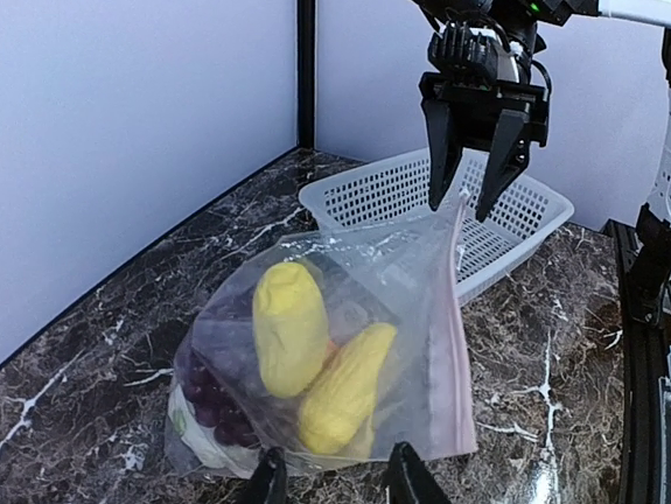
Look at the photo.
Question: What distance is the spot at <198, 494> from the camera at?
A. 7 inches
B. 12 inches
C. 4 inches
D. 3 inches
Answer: B.

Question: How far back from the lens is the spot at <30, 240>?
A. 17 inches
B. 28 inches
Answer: A.

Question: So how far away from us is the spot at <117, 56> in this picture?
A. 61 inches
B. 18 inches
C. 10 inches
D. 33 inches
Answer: B.

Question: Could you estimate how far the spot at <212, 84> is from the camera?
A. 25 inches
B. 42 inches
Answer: A.

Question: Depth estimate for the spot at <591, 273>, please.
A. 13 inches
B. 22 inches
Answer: B.

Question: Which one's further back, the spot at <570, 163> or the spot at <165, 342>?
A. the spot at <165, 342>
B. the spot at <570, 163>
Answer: B.

